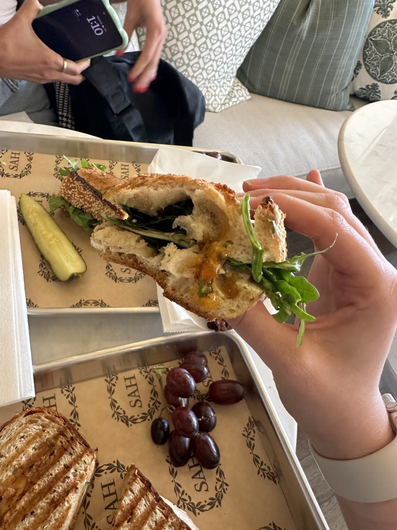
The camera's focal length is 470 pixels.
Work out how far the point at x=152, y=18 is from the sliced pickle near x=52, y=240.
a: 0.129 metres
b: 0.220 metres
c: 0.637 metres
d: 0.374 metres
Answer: b
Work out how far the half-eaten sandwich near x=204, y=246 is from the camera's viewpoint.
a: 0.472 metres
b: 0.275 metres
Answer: b
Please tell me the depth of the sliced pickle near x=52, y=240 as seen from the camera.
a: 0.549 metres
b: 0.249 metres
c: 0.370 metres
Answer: c
